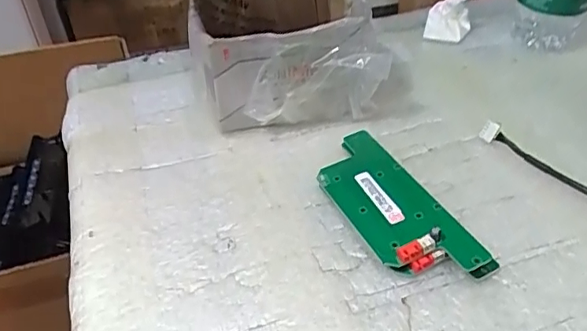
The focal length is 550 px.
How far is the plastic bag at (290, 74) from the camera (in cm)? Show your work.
Opposite edges: (212, 81), (391, 64)
Real span ≈ 13.0 cm
Span in pixels = sqrt((391 - 212)^2 + (81 - 64)^2) = 180 px
Distance = focal length * real span / span in pixels = 550 * 13.0 / 180 = 39.7 cm
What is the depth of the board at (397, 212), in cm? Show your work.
Opposite edges: (343, 137), (484, 276)
Real span ≈ 12.5 cm
Span in pixels = sqrt((484 - 343)^2 + (276 - 137)^2) = 198 px
Distance = focal length * real span / span in pixels = 550 * 12.5 / 198 = 34.7 cm
